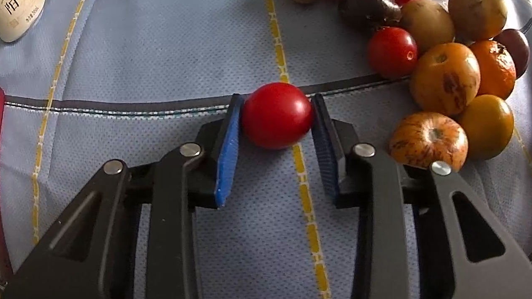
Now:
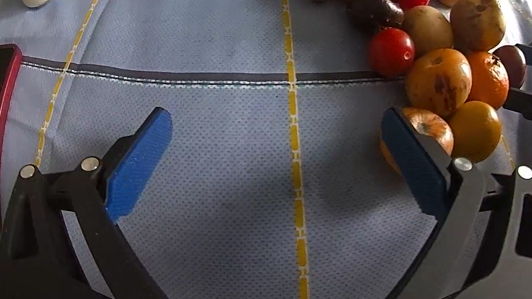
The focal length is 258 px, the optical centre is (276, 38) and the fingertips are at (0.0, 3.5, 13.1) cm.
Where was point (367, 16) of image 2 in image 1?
[362, 17]
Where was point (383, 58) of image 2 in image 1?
[385, 61]
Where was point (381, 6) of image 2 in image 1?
[377, 4]
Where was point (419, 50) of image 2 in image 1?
[421, 48]
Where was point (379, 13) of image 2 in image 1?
[375, 12]
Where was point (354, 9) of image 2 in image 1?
[347, 9]
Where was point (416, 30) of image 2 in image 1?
[415, 26]
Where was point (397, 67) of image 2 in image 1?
[400, 69]
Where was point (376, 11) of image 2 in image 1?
[372, 11]
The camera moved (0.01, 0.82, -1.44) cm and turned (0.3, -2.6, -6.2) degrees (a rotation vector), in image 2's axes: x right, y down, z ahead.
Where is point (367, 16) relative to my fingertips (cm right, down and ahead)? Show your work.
Same point in image 1: (362, 17)
Lens distortion: small
With the camera's turn undone = (362, 17) rotated by (-0.3, 2.6, 6.2) degrees = (377, 28)
Parallax in y = 28 - 16 = 12 px
Pixels from centre = 28 - 38 = -10 px
Depth = (focal length · move down - pixels from centre · move ahead) / parallax = (258 · 0.82 - (-10) · (-1.44)) / 12 = (211.56 - 14.4) / 12 = 197.16 / 12 = 16.4 cm
Right of the camera ≈ 6.1 cm
Down from the camera ≈ -1.4 cm
Offset = (right, down, depth) - fingertips = (6.1, -1.4, 16.4) - (0.0, 3.5, 13.1) = (6.1, -4.9, 3.3) cm
Between the fingers? no
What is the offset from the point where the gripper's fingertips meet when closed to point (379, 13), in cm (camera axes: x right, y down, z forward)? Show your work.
Same point in image 1: (375, 12)
Lens distortion: too large to triangulate
Estimated depth ≈ 15.4 cm
Right of the camera ≈ 6.5 cm
Down from the camera ≈ -1.6 cm
Offset = (right, down, depth) - fingertips = (6.5, -1.6, 15.4) - (0.0, 3.5, 13.1) = (6.5, -5.1, 2.3) cm
Between the fingers? no
